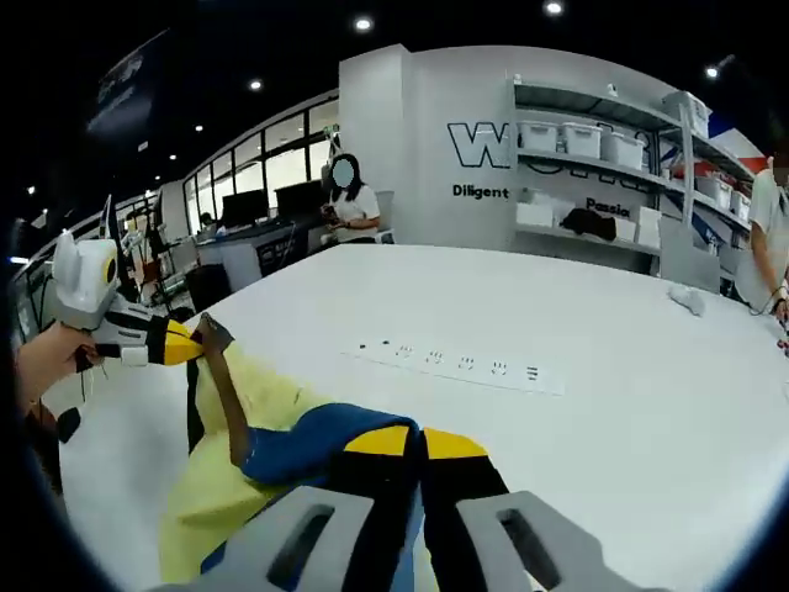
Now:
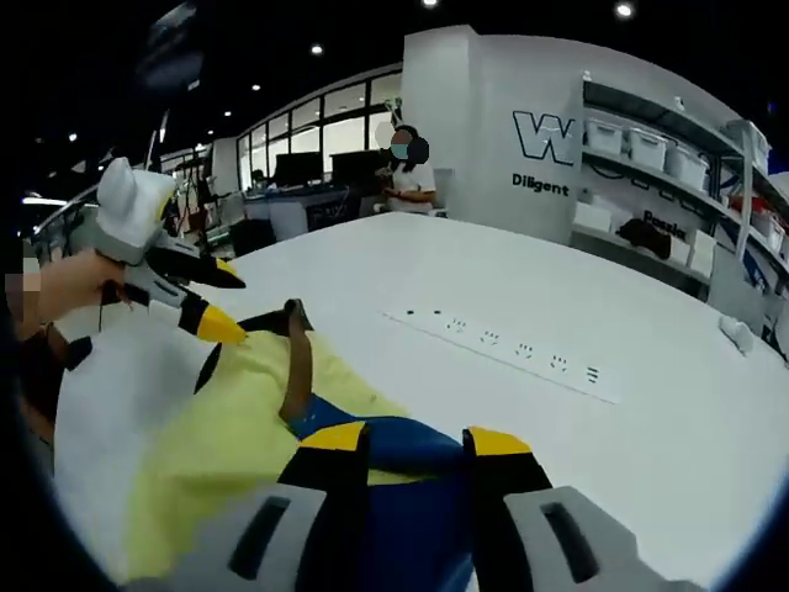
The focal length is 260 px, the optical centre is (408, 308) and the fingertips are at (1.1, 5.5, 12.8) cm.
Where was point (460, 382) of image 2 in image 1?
[412, 401]
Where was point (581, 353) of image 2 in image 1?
[522, 354]
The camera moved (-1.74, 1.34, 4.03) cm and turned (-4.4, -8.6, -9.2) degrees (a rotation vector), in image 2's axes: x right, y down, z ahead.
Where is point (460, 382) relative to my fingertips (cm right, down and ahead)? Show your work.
Match in image 1: (412, 401)
Lens distortion: too large to triangulate
Depth by eye ≈ 22.5 cm
Right of the camera ≈ 4.7 cm
Down from the camera ≈ 6.7 cm
From the fingertips = (right, down, depth) − fingertips = (4.7, 6.7, 22.5) − (1.1, 5.5, 12.8) = (3.6, 1.2, 9.7) cm
Is that point where the fingertips would close? no
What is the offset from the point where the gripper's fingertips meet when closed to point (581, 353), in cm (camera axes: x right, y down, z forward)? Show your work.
Match in image 1: (522, 354)
Lens distortion: too large to triangulate
Depth by eye ≈ 25.5 cm
Right of the camera ≈ 20.4 cm
Down from the camera ≈ 5.3 cm
From the fingertips = (right, down, depth) − fingertips = (20.4, 5.3, 25.5) − (1.1, 5.5, 12.8) = (19.3, -0.2, 12.7) cm
Is that point where the fingertips would close? no
